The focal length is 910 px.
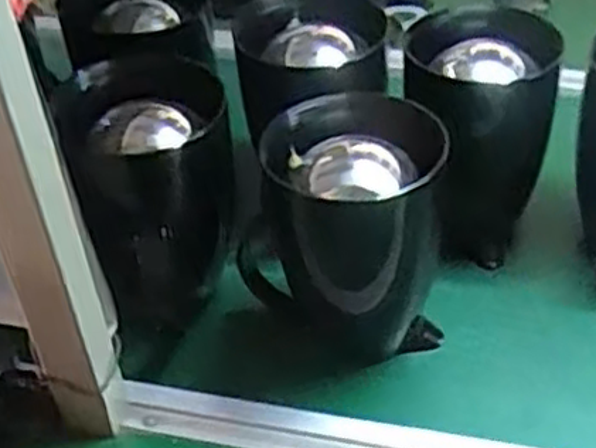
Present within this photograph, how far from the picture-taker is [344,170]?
2.149ft

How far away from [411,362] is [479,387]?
0.059m

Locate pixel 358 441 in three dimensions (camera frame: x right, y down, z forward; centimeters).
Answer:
(4.5, 16.0, 66.0)

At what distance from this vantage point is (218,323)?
75.2cm

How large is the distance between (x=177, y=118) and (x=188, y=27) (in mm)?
80

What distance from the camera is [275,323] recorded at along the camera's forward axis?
2.416ft

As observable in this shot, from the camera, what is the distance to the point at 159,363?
2.428 feet

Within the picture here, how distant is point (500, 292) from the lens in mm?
760

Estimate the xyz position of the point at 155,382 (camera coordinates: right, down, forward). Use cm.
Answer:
(-11.3, 12.6, 73.0)

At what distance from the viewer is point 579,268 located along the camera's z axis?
77.9 centimetres

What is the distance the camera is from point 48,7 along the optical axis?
110.7 centimetres

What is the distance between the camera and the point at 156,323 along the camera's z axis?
74.2cm

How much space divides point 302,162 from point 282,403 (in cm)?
18.3

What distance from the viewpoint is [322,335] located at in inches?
28.75

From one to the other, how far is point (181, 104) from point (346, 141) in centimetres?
14.5

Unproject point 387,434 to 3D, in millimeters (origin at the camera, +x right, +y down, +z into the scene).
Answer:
(66, 155, 660)
